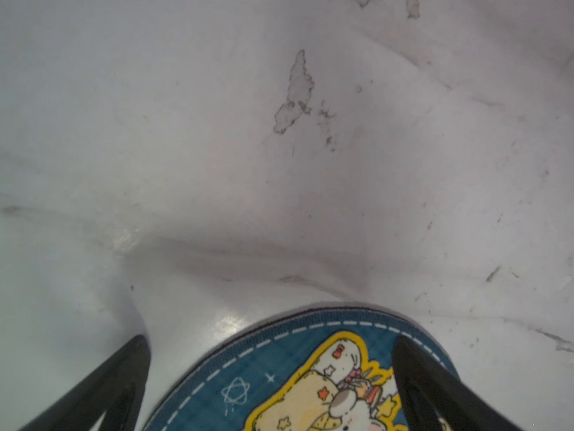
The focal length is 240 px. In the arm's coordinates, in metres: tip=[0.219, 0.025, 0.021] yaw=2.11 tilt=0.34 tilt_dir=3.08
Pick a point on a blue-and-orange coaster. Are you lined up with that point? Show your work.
Blue-and-orange coaster: at (302, 374)
Going straight down, the gripper lands at: (273, 340)
Gap right in the picture ≈ 0.013 m
Gap up in the picture ≈ -0.018 m
Picture right, in the arm's axes = (cos(yaw), sin(yaw)) = (cos(2.11), sin(2.11)) = (-0.513, 0.858)
Picture up, in the arm's axes = (-sin(yaw), cos(yaw)) = (-0.858, -0.513)
Move = gap right * picture right + gap up * picture up = 0.013 * (-0.513, 0.858) + (-0.018) * (-0.858, -0.513) = (0.009, 0.020) m
Goal = tip + move = (0.219, 0.025) + (0.009, 0.020) = (0.228, 0.045) m
Distance to move = sqrt(0.009^2 + 0.020^2) = 0.022 m
Lined up (within 0.02 m)? 0.022 >= 0.02, so no
